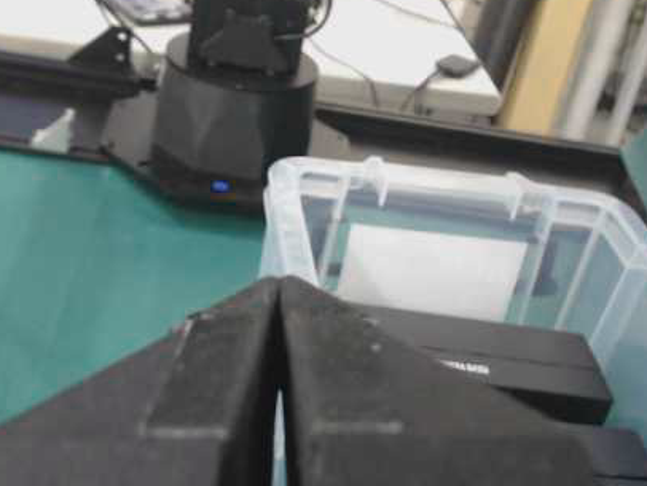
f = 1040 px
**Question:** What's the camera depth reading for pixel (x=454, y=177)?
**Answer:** The camera is 531 mm from pixel (x=454, y=177).

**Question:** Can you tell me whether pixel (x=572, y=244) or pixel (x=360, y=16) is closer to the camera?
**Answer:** I'd say pixel (x=572, y=244).

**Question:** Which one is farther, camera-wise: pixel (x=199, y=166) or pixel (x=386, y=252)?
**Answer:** Pixel (x=199, y=166) is the more distant one.

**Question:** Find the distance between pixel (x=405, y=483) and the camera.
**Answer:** I'd estimate 84 mm.

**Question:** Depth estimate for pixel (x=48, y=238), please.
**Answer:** Pixel (x=48, y=238) sits about 700 mm away.

